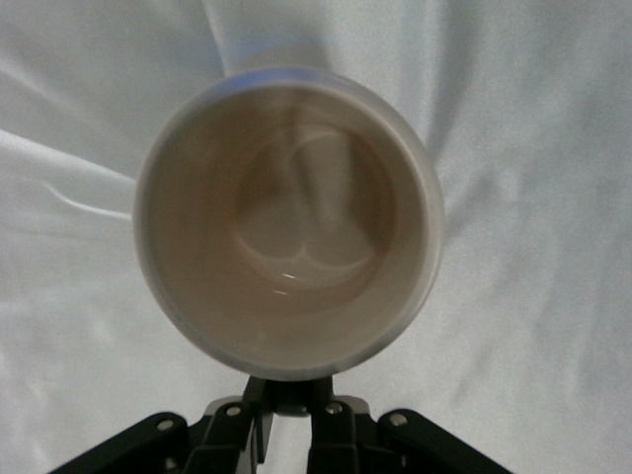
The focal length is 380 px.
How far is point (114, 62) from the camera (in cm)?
20.9
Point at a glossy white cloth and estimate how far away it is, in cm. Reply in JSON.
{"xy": [514, 89], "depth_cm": 20.5}
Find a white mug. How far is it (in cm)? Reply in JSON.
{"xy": [288, 212], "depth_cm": 19.6}
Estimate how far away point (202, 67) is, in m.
0.208
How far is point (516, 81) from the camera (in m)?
0.205
